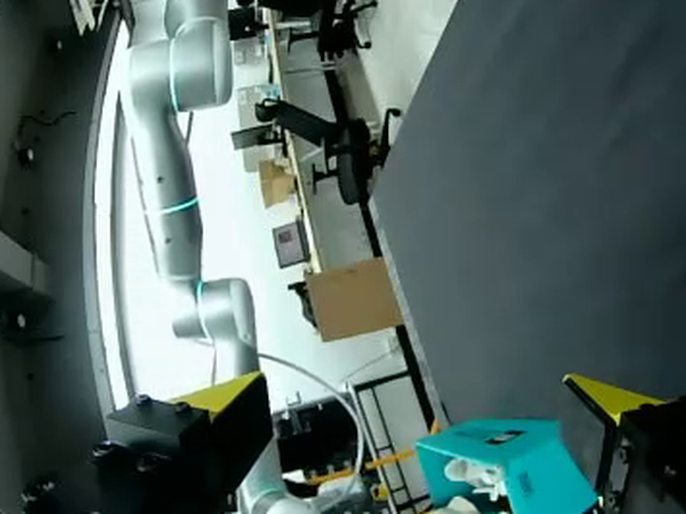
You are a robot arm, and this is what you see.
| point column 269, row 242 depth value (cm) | 358 |
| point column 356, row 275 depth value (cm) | 268 |
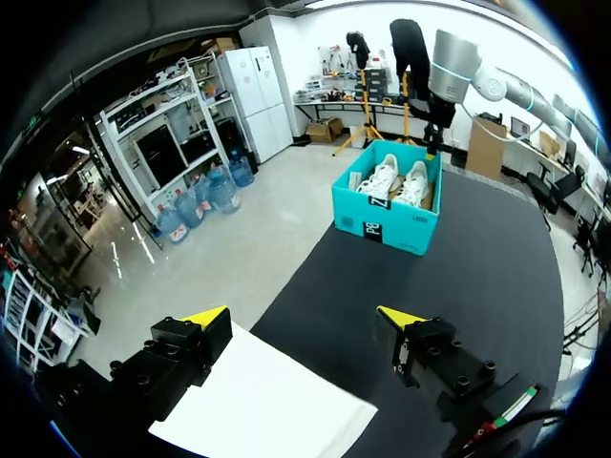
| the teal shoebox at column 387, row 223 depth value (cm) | 49 |
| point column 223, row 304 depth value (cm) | 137 |
